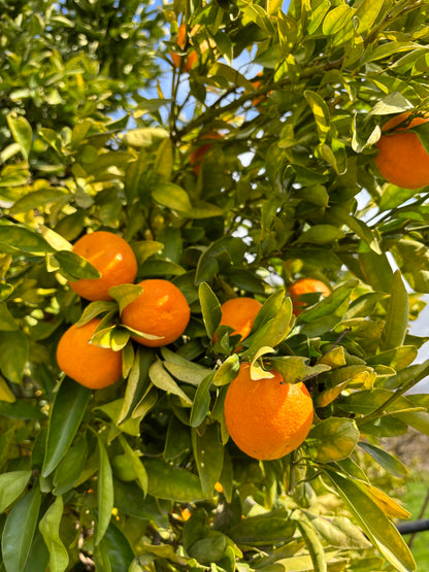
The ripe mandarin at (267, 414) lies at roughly 23.4 inches from the camera.
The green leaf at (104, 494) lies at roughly 25.6 inches from the camera.
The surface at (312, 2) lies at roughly 26.7 inches from the camera.
